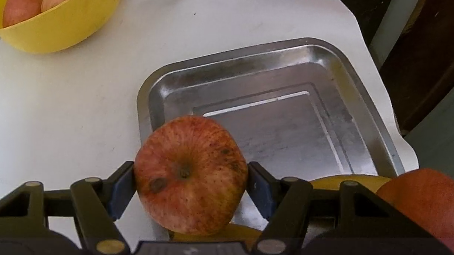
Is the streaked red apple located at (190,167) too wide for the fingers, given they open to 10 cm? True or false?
false
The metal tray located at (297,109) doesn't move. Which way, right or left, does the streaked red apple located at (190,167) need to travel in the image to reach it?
right
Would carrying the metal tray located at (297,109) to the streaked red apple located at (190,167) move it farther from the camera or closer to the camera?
closer
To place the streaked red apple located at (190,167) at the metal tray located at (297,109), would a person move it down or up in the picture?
up
